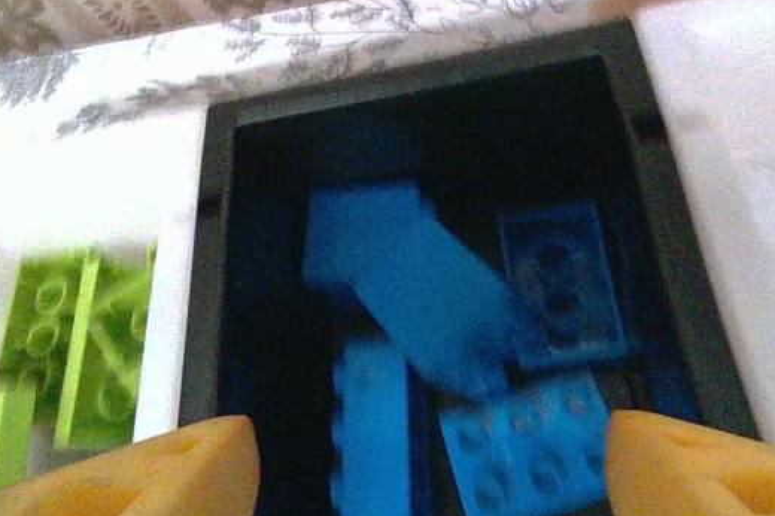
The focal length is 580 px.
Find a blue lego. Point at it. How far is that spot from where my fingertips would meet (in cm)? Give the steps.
Where the fingertips would meet: at (432, 443), depth ≈ 9.3 cm
Blue lego: at (458, 322), depth ≈ 16.4 cm
Ahead = object depth − fingertip depth = 16.4 − 9.3 = 7.1 cm
Right of the fingertips ≈ 0.8 cm
Down from the fingertips ≈ -0.7 cm
Total distance = √(ahead² + right² + down²) = √(7.1² + 0.8² + (-0.7)²) = 7.2 cm
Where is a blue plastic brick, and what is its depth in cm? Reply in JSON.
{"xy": [528, 454], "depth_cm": 16.3}
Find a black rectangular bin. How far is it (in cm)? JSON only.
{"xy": [550, 118], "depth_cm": 16.4}
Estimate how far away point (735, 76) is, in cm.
15.7
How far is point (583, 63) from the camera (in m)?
0.149
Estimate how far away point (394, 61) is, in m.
0.263
